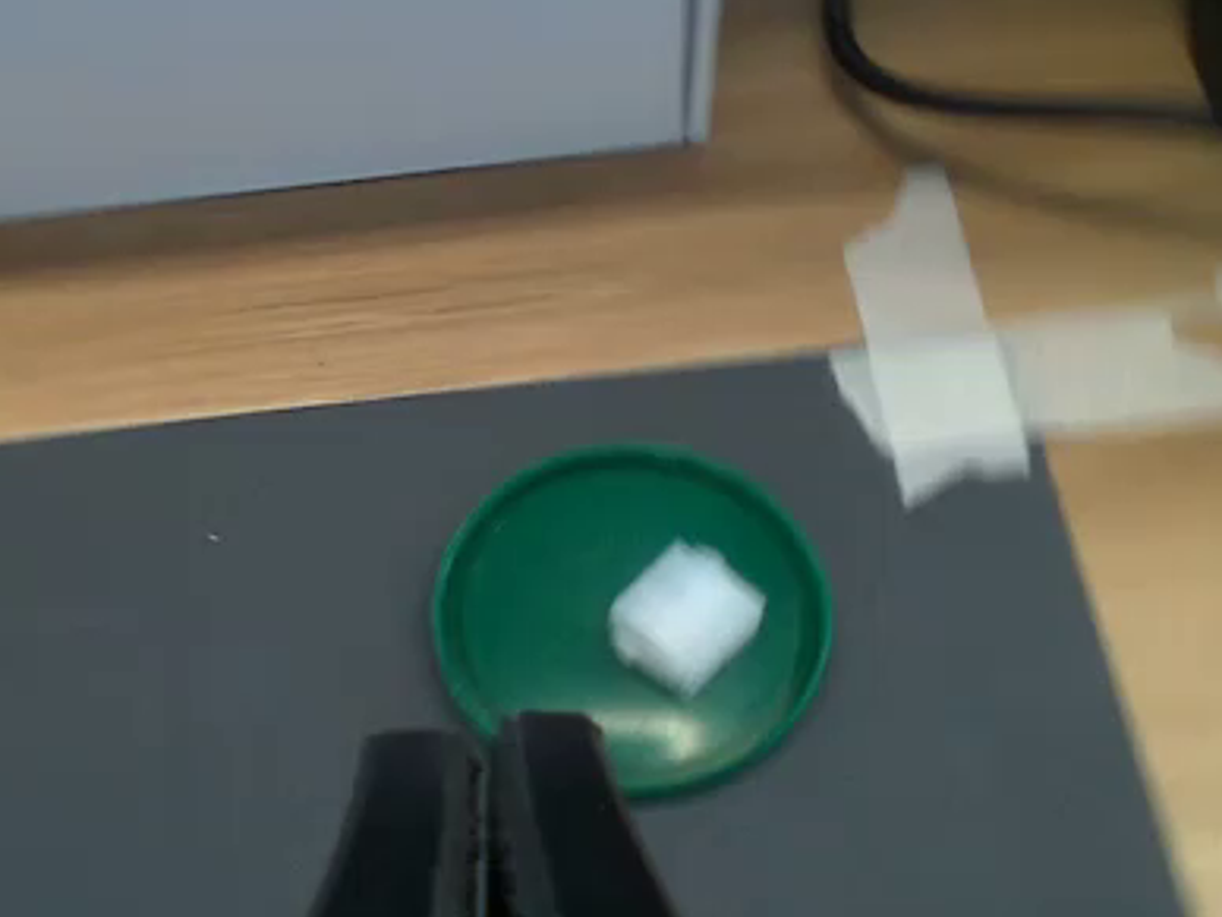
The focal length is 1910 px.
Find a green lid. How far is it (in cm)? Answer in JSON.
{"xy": [555, 546], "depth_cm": 44.1}
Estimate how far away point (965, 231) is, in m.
0.487
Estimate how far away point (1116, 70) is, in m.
0.513
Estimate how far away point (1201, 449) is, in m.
0.448
